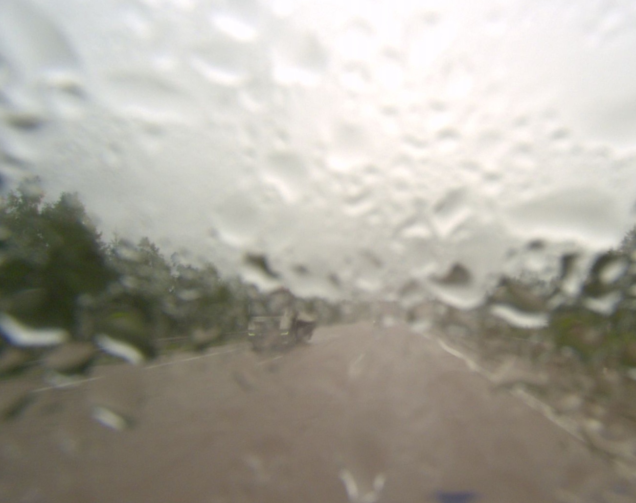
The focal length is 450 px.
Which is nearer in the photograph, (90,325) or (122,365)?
(122,365)

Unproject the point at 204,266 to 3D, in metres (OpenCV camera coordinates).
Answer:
(-15.29, 2.64, 67.04)

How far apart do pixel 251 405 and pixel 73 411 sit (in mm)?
3430

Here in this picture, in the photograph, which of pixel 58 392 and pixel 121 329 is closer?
pixel 58 392

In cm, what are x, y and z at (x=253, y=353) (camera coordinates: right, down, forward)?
(-294, 507, 2190)

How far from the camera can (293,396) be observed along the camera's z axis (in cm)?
946

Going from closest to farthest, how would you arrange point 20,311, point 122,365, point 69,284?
point 122,365 → point 20,311 → point 69,284

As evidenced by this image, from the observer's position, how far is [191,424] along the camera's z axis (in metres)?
7.38

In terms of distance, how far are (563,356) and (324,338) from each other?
24926 mm

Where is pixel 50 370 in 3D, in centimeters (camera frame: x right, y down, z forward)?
(-944, 443, 1741)

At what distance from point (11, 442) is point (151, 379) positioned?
6823mm

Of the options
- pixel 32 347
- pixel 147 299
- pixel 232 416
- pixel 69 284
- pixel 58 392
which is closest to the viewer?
pixel 232 416

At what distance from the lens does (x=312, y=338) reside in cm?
3025

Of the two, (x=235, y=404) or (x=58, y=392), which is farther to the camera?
(x=58, y=392)

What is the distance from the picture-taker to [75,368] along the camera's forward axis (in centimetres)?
1775

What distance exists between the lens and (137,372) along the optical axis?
627 inches

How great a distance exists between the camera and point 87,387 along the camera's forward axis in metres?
12.7

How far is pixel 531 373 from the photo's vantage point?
9894mm

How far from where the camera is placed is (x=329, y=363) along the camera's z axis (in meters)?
16.0

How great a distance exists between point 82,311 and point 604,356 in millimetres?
45814

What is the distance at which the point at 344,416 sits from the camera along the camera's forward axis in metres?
7.20

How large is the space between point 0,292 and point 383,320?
54.7 m

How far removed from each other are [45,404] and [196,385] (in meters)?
3.15
